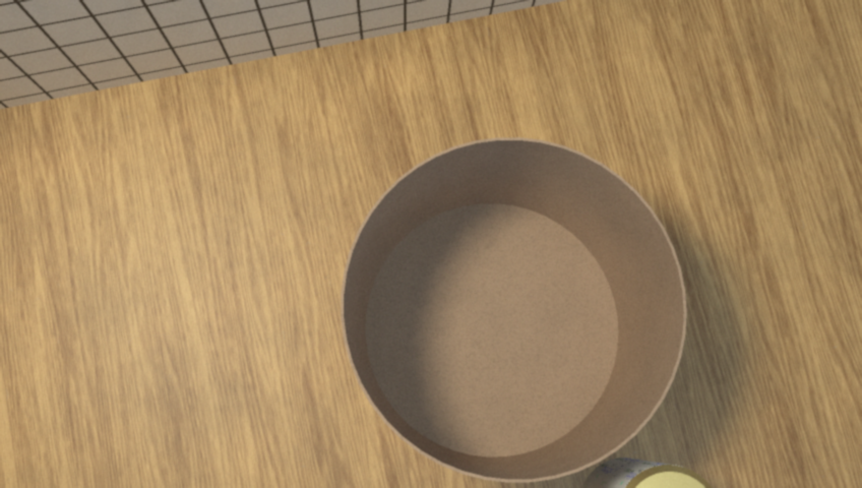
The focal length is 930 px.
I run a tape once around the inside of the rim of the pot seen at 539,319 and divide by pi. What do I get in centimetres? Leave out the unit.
20.5

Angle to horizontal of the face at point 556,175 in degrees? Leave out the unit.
88

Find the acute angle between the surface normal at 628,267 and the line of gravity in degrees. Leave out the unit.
86

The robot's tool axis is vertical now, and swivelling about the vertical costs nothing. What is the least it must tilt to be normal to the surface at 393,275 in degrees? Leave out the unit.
0

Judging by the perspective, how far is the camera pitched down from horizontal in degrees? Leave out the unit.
79

